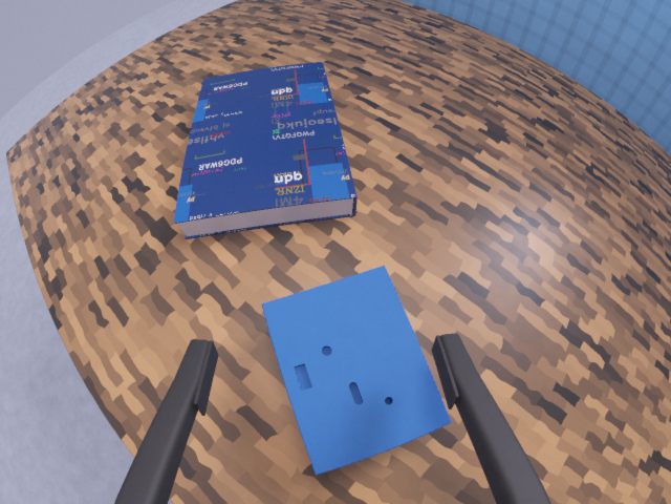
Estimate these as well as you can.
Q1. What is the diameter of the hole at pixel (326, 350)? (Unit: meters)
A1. 0.005

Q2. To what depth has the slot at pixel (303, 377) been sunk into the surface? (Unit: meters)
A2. 0.004

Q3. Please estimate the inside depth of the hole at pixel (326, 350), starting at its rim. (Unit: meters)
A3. 0.004

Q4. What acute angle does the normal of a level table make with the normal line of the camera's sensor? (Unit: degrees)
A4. 28

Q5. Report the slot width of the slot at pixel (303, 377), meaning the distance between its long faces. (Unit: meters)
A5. 0.006

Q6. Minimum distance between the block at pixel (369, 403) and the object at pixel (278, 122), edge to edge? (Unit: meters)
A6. 0.066

